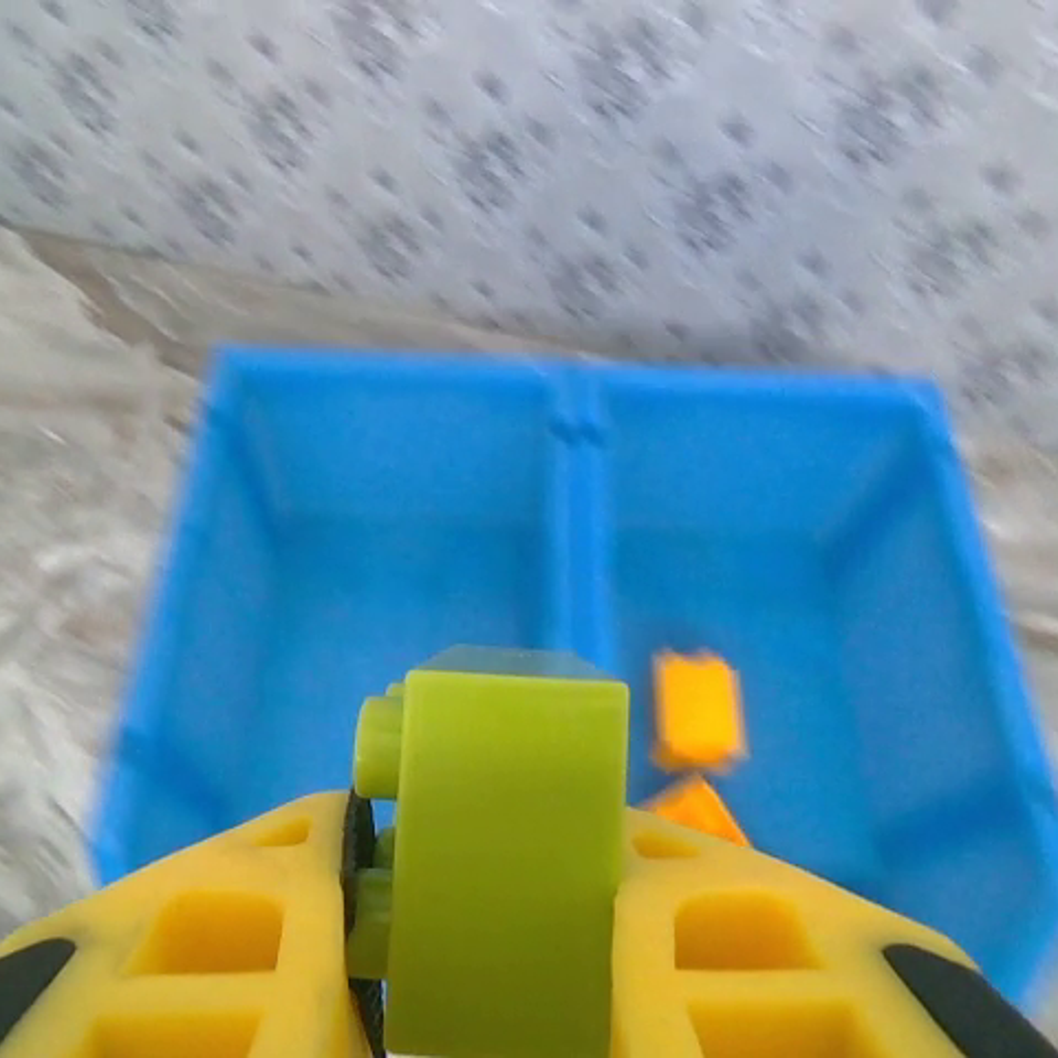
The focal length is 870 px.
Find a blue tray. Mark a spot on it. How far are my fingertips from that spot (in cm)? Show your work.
Where the fingertips would meet: pixel (477, 855), depth ~ 9.3 cm
Blue tray: pixel (389, 508), depth ~ 43.7 cm
Ahead = object depth - fingertip depth = 43.7 - 9.3 = 34.4 cm
Right of the fingertips ~ -3.9 cm
Down from the fingertips ~ -4.6 cm
Straight-line distance = sqrt(ahead**2 + right**2 + down**2) = sqrt(34.4**2 + (-3.9)**2 + (-4.6)**2) = 34.9 cm
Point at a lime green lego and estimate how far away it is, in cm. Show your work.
Location: (494, 750)
Edges: (394, 850), (621, 859)
Size in the image = sqrt((621 - 394)**2 + (859 - 850)**2) = 227 px
Actual size ~ 1.8 cm
Distance = focal length * actual size / size in the image = 870 * 1.8 / 227 = 6.9 cm
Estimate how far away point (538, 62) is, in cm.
39.3
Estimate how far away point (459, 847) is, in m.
0.07
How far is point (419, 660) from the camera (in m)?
0.41
